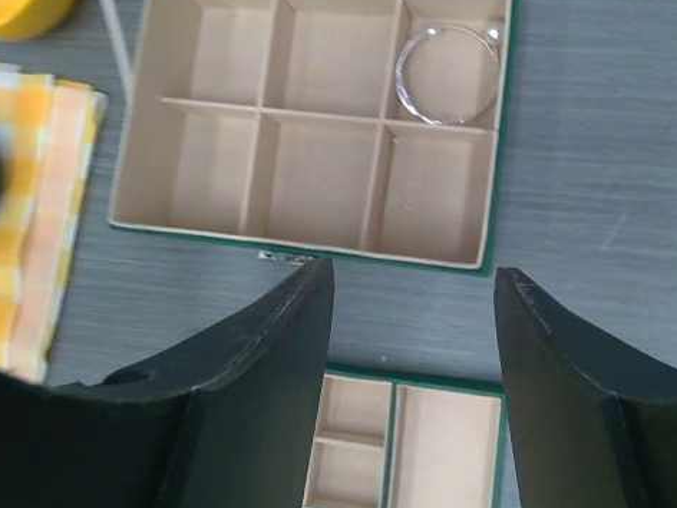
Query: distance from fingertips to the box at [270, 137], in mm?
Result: 251
